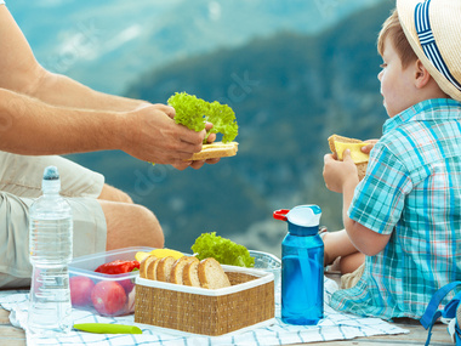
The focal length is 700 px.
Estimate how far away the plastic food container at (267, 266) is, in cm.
285.0
